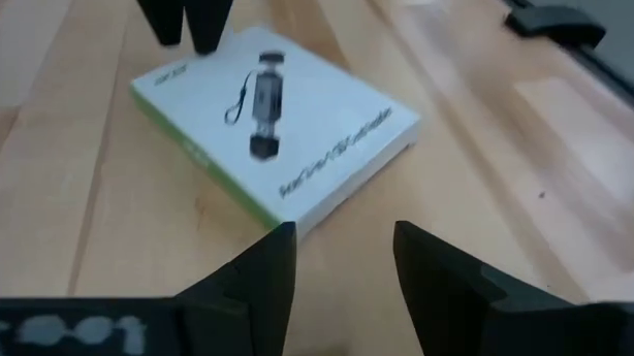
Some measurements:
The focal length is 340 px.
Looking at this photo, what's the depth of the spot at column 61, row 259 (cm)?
12.2 cm
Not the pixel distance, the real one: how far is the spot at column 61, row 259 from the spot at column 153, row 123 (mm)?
74 mm
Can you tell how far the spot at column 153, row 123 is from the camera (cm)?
16.7 cm
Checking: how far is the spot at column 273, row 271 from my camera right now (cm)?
7.2 cm
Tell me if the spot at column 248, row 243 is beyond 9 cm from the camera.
yes
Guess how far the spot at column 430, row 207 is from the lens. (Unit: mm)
138 mm
